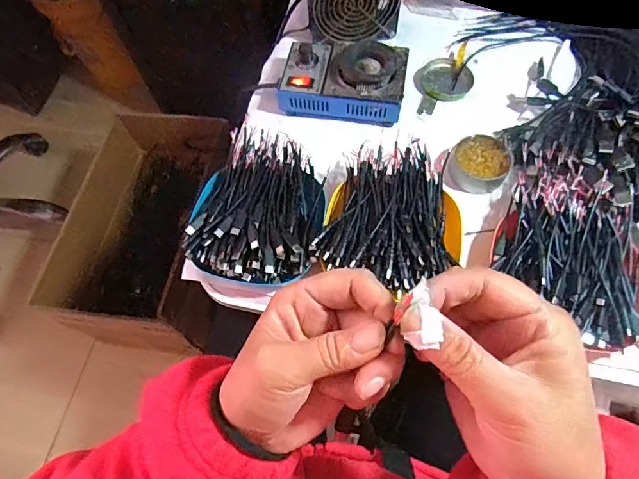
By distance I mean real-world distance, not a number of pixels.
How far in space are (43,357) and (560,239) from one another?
1177mm

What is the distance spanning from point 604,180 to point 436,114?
209 mm

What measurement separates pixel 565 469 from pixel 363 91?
1.387ft

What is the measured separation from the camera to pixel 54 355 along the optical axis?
3.530 feet

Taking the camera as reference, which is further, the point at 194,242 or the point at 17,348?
the point at 17,348

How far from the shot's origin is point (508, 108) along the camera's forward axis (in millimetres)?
539

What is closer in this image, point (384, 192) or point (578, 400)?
point (578, 400)

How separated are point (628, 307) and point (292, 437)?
12.56 inches

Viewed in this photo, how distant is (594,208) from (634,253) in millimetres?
55

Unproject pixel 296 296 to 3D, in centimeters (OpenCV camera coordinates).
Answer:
(-1.3, 3.1, 23.4)

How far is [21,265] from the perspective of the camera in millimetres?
1044

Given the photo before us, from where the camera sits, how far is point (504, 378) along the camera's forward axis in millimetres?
187

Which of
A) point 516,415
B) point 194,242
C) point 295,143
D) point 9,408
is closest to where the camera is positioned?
point 516,415

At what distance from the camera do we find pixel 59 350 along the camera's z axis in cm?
107.1

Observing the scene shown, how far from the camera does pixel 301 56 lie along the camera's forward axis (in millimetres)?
533

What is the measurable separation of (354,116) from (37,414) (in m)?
1.15

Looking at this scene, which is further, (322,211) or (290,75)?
(290,75)

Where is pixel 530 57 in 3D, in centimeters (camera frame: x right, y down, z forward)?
(27.9, -24.1, 56.7)

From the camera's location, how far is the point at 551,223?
403 millimetres

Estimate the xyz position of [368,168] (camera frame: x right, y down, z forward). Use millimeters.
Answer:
(51, -74, 446)

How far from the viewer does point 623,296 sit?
0.38m

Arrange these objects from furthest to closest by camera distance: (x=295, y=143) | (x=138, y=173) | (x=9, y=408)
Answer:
1. (x=9, y=408)
2. (x=138, y=173)
3. (x=295, y=143)

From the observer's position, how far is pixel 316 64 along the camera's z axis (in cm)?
52.8
